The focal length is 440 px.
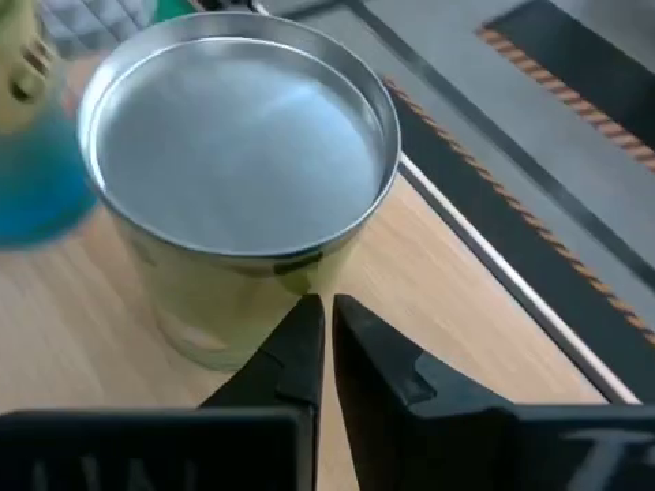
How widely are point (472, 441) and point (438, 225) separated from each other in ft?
0.57

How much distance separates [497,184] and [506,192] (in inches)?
1.53

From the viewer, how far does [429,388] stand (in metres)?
0.06

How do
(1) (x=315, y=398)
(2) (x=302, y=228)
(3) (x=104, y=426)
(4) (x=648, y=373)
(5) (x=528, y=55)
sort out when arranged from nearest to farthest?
1. (3) (x=104, y=426)
2. (1) (x=315, y=398)
3. (2) (x=302, y=228)
4. (4) (x=648, y=373)
5. (5) (x=528, y=55)

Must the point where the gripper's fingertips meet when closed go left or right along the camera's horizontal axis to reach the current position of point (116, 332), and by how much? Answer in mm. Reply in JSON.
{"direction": "left", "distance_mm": 86}

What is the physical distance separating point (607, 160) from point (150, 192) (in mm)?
1805

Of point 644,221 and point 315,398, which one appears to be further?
point 644,221

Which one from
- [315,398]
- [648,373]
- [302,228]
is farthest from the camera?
[648,373]

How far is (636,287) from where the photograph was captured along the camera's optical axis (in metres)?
1.34

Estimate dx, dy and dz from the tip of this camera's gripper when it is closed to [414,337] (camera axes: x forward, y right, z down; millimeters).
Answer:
(74, 32, 19)

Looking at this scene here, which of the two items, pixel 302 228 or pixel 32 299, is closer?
pixel 302 228

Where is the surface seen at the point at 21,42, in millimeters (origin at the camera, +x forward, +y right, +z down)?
(121, -88, -58)

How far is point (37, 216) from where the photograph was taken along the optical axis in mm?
165

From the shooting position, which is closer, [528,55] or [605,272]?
[605,272]

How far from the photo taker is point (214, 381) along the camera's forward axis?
16.7cm

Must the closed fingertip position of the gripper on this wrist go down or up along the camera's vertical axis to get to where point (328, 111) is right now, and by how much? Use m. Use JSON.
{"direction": "up", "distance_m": 0.058}

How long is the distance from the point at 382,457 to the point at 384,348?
17 mm

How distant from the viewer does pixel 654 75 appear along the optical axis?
1855 millimetres

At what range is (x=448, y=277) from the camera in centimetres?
19.9

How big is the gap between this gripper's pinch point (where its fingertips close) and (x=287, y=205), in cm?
3.2

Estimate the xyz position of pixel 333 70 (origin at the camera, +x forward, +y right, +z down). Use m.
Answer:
(0.133, 0.002, -0.052)

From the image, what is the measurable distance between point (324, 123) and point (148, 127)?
1.90 inches

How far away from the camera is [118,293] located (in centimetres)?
17.5

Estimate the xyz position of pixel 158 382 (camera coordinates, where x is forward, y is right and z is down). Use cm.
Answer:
(16.3, -6.4, 5.2)

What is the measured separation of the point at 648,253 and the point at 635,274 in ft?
0.35

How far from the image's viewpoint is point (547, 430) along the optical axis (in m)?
0.04

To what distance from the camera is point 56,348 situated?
0.16 meters
